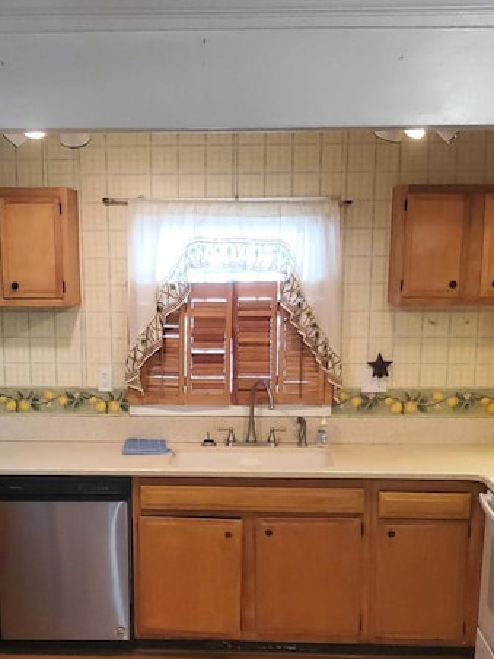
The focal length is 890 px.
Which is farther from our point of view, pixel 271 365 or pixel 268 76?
pixel 271 365

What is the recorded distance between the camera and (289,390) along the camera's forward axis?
4443 millimetres

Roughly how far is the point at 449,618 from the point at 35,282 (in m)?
2.45

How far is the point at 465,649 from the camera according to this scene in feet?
13.2

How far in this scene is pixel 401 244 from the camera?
13.8 feet

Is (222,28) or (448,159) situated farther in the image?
(448,159)

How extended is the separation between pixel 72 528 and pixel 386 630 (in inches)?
59.0

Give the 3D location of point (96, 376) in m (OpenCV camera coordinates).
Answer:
(-0.76, 0.24, 4.50)

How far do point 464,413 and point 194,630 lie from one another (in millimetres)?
1712

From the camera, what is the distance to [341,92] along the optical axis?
226 centimetres

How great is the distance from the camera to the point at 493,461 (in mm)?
4077

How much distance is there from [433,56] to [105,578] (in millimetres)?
2666

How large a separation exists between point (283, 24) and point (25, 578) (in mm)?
2713

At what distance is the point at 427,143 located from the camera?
4.39 m

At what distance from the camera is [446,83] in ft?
7.39

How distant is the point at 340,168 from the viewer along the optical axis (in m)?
4.40

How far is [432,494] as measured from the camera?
3882 mm

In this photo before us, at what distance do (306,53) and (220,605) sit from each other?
101 inches

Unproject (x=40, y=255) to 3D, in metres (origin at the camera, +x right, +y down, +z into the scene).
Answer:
(-0.97, -0.34, 4.19)

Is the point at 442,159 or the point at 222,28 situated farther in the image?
the point at 442,159

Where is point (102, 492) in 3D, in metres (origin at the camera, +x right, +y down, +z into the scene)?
(-0.64, 0.72, 3.90)
